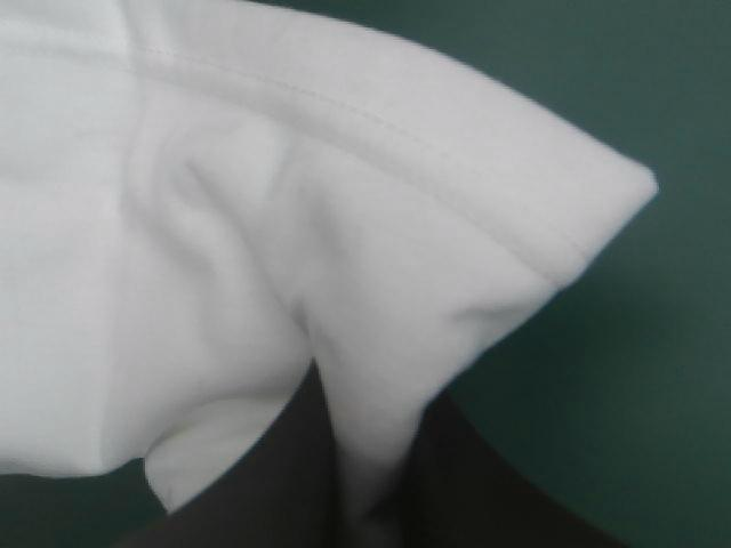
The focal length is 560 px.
<question>Would you say the surface at (624, 397) is behind the surface at (347, 452), depth-wise, from the camera's view? Return JSON.</question>
<answer>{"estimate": true}</answer>
<question>Would you say the surface at (451, 329) is behind the surface at (432, 35), depth-wise, from the camera's view? Return JSON.</question>
<answer>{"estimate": false}</answer>
<question>Would you say the surface at (490, 276) is behind the surface at (515, 380), depth-wise, from the camera's view? Return JSON.</question>
<answer>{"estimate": false}</answer>
<question>What distance separates the surface at (596, 304) from the camera? Use cm. Return JSON.</question>
<answer>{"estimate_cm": 15.5}</answer>
<question>What distance is there between the surface at (451, 329) and the surface at (432, 35)? Use cm. Return JSON.</question>
<answer>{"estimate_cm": 9.2}</answer>
